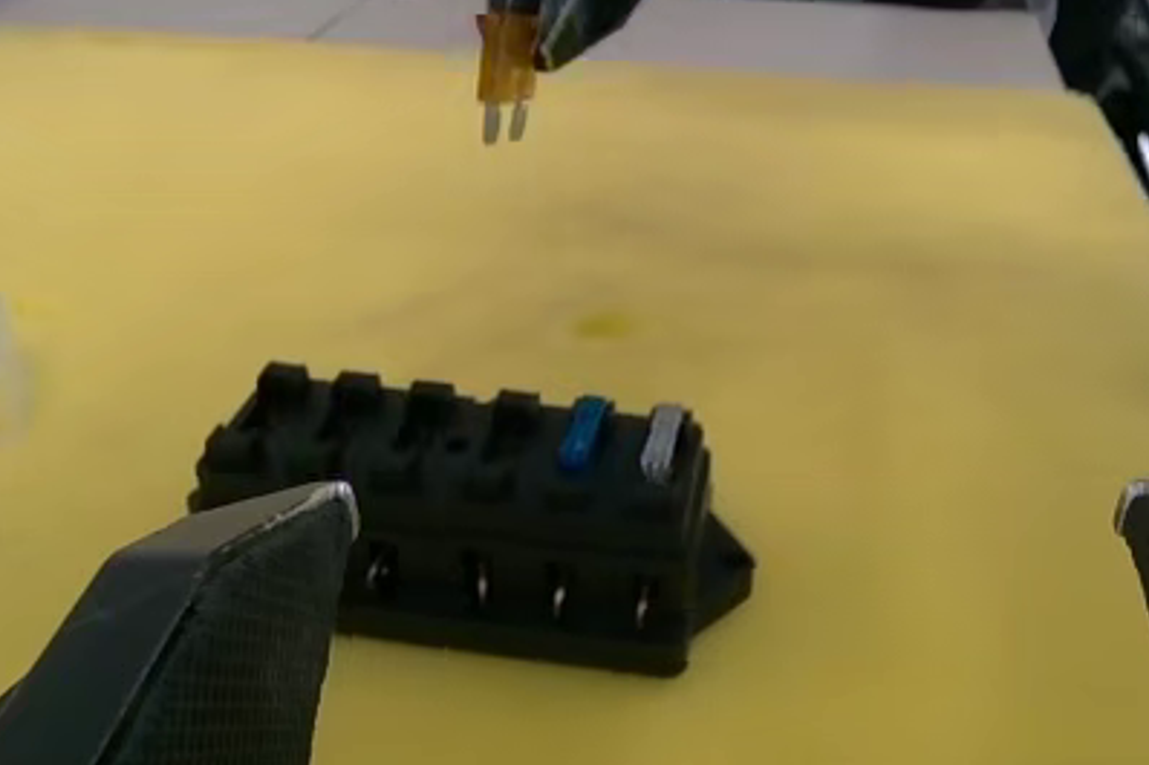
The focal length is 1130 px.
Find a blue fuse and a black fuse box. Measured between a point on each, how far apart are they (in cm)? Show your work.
Blue fuse: pixel (587, 414), depth ≈ 20.4 cm
Black fuse box: pixel (529, 529), depth ≈ 19.0 cm
Offset in the image plane ≈ 2.2 cm
Depth offset = 20.4 − 19.0 = 1.4 cm
Total distance = √(offset in the image plane² + depth offset²) = √(2.2² + 1.4²) = 2.6 cm
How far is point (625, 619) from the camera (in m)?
0.19
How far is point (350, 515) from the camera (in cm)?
10.1
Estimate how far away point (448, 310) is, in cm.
30.7
